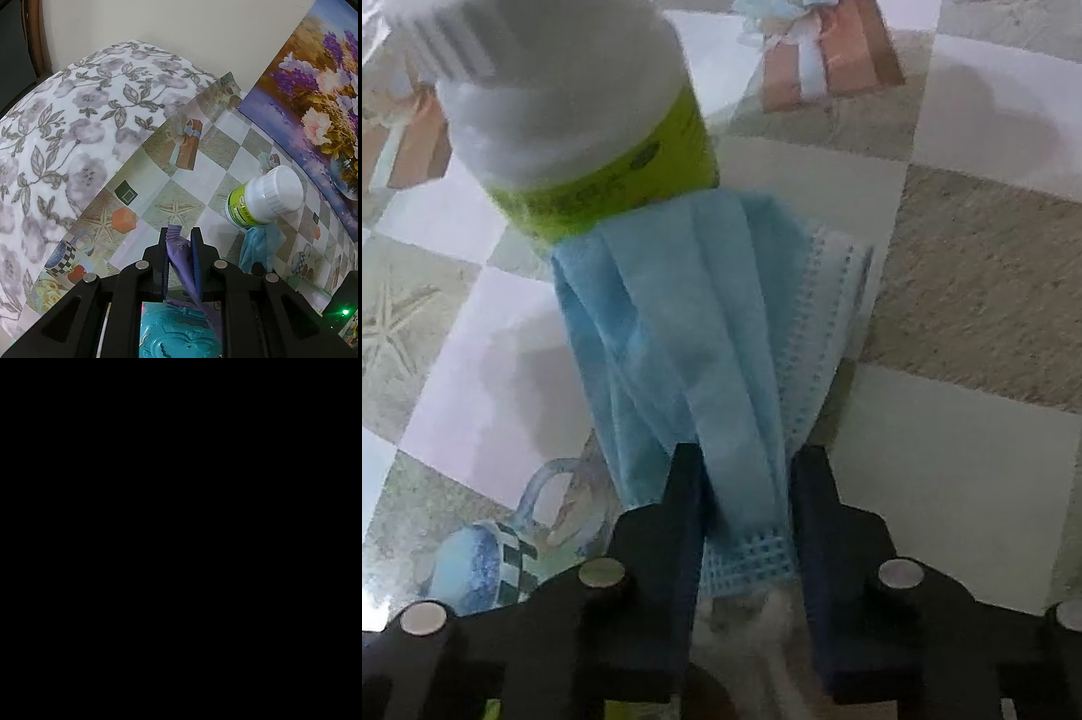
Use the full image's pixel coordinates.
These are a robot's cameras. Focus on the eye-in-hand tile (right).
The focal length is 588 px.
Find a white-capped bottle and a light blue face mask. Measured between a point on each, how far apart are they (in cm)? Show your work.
White-capped bottle: pixel (551, 55), depth ≈ 9.4 cm
Light blue face mask: pixel (704, 322), depth ≈ 11.7 cm
Offset across the image ≈ 5.5 cm
Depth offset = 11.7 - 9.4 = 2.3 cm
Distance = sqrt(offset across the image^2 + depth offset^2) = sqrt(5.5^2 + 2.3^2) = 6.0 cm
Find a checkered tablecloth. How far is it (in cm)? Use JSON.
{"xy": [1000, 245], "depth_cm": 15.4}
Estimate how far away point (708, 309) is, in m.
0.117
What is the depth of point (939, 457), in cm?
13.3
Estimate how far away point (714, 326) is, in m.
0.116
